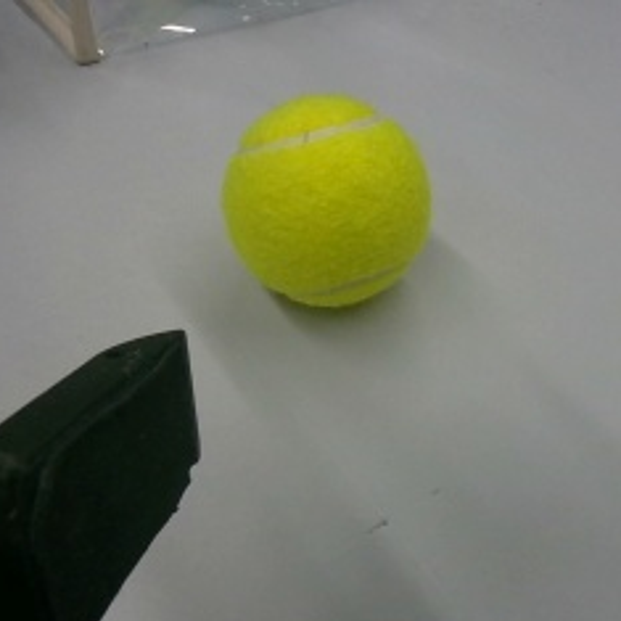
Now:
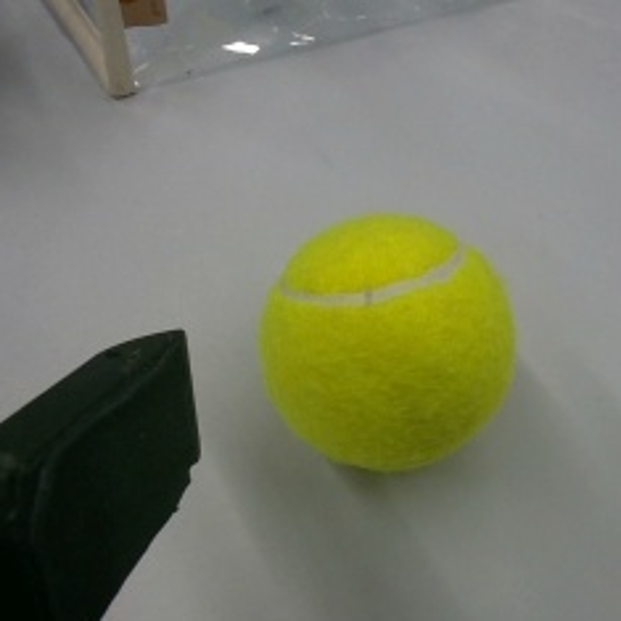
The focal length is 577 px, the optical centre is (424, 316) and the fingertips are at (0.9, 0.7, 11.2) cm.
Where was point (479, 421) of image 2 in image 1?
[404, 244]
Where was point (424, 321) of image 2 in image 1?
[350, 152]
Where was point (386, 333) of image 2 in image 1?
[321, 162]
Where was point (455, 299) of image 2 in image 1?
[374, 140]
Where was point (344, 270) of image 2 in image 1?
[286, 122]
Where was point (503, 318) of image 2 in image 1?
[415, 163]
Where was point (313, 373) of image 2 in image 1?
[265, 202]
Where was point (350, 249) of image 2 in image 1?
[290, 110]
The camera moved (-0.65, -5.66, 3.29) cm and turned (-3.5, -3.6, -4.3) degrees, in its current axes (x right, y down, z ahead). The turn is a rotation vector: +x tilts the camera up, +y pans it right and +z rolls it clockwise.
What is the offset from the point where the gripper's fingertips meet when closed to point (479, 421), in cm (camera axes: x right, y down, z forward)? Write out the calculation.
Match in image 1: (404, 244)
Lens distortion: small
With the camera's turn undone = (404, 244) rotated by (3.5, 3.6, 4.3) degrees = (447, 208)
Parallax in y = 208 - 421 = -213 px
Pixels from centre = 208 - 316 = -108 px
Depth = (focal length * move down - pixels from centre * move ahead) / parallax = (577 * (-5.66) - (-108) * 3.29) / (-213) = (-3265.82 - (-355.32)) / (-213) = -2910.5 / (-213) = 13.7 cm
Right of the camera = (x - centre x) * depth / focal length = (479 - 424) * 13.7 / 577 = 1.3 cm
Down from the camera = (y - centre y) * depth / focal length = (421 - 316) * 13.7 / 577 = 2.5 cm
Offset = (right, down, depth) - fingertips = (1.3, 2.5, 13.7) - (0.9, 0.7, 11.2) = (0.4, 1.8, 2.5) cm
Between the fingers? no
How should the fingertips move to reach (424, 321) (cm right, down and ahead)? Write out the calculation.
Match in image 1: (350, 152)
Lens distortion: small
With the camera's turn undone = (350, 152) rotated by (3.5, 3.6, 4.3) degrees = (399, 110)
Parallax in y = 110 - 321 = -211 px
Pixels from centre = 110 - 316 = -206 px
Depth = (focal length * move down - pixels from centre * move ahead) / parallax = (577 * (-5.66) - (-206) * 3.29) / (-211) = (-3265.82 - (-677.74)) / (-211) = -2588.08 / (-211) = 12.3 cm
Right of the camera = (x - centre x) * depth / focal length = (424 - 424) * 12.3 / 577 = 0.0 cm
Down from the camera = (y - centre y) * depth / focal length = (321 - 316) * 12.3 / 577 = 0.1 cm
Offset = (right, down, depth) - fingertips = (0.0, 0.1, 12.3) - (0.9, 0.7, 11.2) = (-0.9, -0.6, 1.1) cm
Between the fingers? maybe
